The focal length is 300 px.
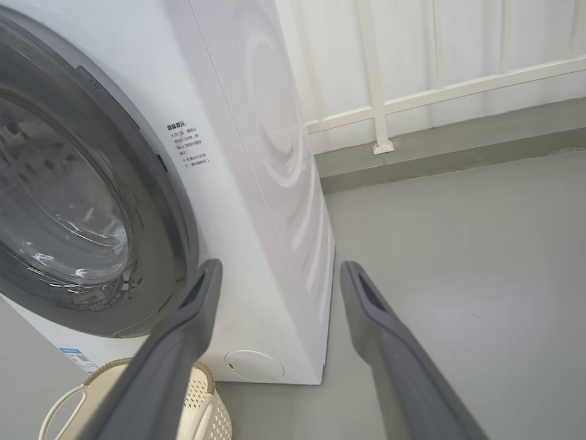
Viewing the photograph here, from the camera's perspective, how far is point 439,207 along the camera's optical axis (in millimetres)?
817

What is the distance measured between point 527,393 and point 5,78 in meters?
0.674

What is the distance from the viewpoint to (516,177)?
82.6cm

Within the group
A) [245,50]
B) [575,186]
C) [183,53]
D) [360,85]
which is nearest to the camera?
[183,53]

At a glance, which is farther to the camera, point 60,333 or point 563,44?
point 563,44

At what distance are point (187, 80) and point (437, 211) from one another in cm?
72.8

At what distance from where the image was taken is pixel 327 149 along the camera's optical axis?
1.167 metres

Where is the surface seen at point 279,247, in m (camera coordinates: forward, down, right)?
(0.385, 0.035, -0.017)

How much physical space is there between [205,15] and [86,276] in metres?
0.409

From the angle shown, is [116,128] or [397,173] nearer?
[116,128]

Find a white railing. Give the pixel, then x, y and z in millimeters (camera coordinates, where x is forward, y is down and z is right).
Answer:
[431,92], at (971, -404, 438)

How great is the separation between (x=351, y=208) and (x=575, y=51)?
0.758 meters

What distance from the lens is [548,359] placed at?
0.426 m

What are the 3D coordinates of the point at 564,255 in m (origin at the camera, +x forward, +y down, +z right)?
(0.562, 0.065, 0.493)

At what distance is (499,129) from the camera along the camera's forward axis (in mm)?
944

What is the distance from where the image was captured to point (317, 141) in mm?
1143

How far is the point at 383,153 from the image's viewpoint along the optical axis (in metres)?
1.055

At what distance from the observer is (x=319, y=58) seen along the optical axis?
0.966m
